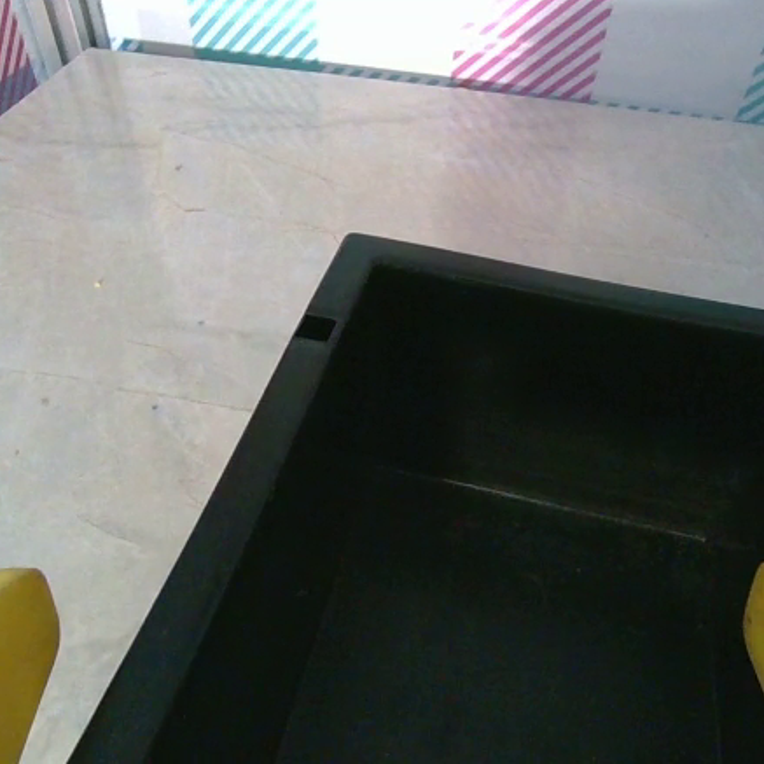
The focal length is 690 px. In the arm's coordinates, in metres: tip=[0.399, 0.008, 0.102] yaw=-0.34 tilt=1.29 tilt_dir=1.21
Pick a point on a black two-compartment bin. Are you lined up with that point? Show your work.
Black two-compartment bin: pixel (303, 380)
Going straight down, the gripper lands: below the image
Offset right in the image ~ -0.017 m
Offset up in the image ~ 0.052 m
Image right, in the arm's axes = (cos(yaw), sin(yaw)) = (cos(-0.34), sin(-0.34)) = (0.943, -0.333)
Image up, in the arm's axes = (-sin(yaw), cos(yaw)) = (0.333, 0.943)
Move = offset right * image right + offset up * image up = -0.017 * (0.943, -0.333) + 0.052 * (0.333, 0.943) = (0.001, 0.055) m
Goal = tip + move = (0.399, 0.008) + (0.001, 0.055) = (0.400, 0.063) m
Distance to move = sqrt(0.001**2 + 0.055**2) = 0.055 m
Lined up (within 0.02 m)? 0.055 >= 0.02, so no
